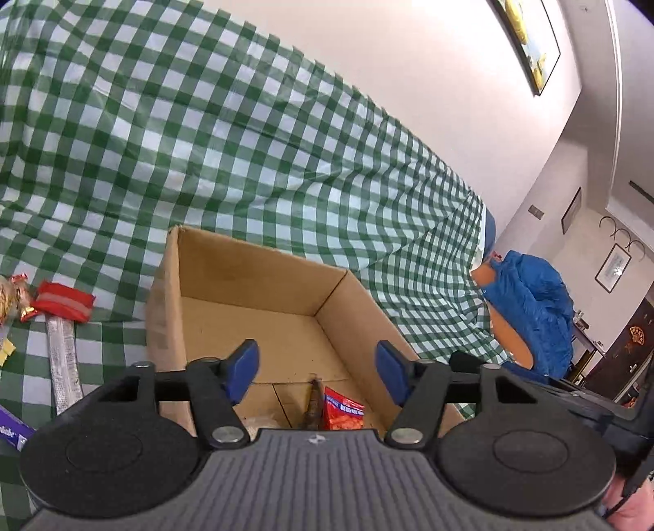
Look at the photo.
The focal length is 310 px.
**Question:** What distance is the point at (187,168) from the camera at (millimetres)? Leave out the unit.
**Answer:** 478

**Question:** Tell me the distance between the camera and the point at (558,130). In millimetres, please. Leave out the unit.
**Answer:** 1496

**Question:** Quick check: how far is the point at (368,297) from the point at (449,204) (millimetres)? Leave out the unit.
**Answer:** 748

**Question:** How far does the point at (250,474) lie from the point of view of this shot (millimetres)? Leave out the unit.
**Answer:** 47

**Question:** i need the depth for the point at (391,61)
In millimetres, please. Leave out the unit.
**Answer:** 703

